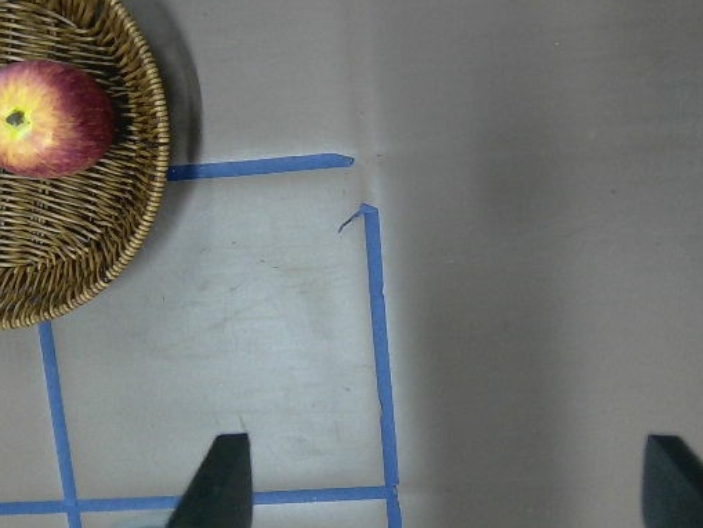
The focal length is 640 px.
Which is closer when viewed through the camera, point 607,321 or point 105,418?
point 607,321

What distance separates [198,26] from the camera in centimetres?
41.4

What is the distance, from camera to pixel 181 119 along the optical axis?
1.397 feet

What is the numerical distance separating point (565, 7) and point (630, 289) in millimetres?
188

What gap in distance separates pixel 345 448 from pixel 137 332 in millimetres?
166

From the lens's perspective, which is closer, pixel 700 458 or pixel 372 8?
pixel 372 8

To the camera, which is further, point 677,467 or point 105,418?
point 105,418

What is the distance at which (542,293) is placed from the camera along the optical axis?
424 mm

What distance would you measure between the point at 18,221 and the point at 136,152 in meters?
0.096

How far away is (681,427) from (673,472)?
0.349 m

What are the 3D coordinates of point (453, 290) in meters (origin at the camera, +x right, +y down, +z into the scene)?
(0.069, 0.018, 0.428)

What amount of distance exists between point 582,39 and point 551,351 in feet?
0.674

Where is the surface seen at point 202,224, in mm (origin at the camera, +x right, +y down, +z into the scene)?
(-100, -27, 436)

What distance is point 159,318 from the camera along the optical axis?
0.449 meters

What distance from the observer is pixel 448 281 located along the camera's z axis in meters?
0.428

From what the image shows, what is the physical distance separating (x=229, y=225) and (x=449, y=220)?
147 millimetres

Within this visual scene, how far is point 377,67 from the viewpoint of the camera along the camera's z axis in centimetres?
40.8

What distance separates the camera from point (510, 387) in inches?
17.17

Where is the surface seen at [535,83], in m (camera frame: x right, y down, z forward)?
(0.118, -0.116, 0.401)

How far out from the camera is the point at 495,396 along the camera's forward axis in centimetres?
43.8

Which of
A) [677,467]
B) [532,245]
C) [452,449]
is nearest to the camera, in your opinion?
[677,467]

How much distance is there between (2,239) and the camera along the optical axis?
44.2 cm

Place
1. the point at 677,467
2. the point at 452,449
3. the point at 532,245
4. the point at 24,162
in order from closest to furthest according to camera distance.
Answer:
the point at 677,467 < the point at 24,162 < the point at 532,245 < the point at 452,449
